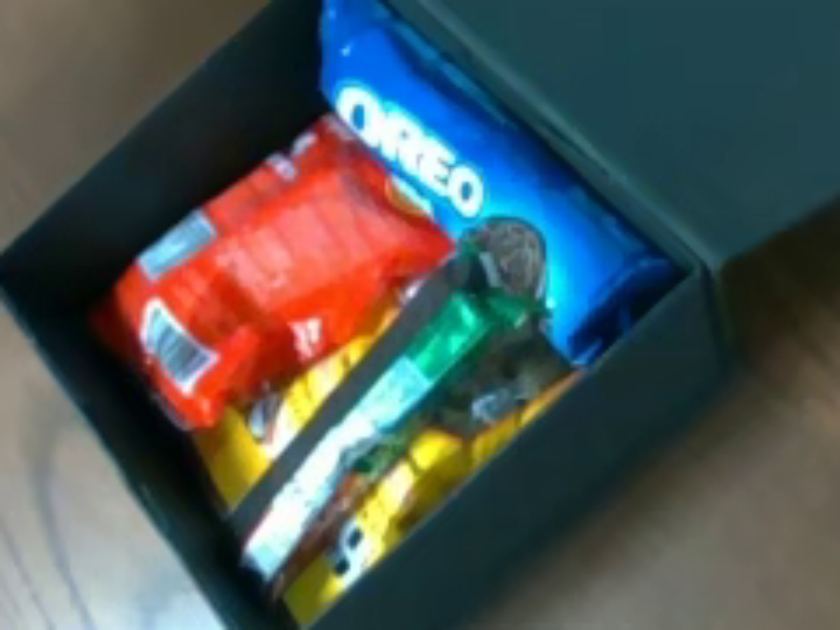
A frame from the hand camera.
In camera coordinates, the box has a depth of 0.390 metres.
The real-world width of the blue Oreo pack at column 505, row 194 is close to 0.037 metres.
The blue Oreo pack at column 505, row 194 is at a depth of 0.360 metres.
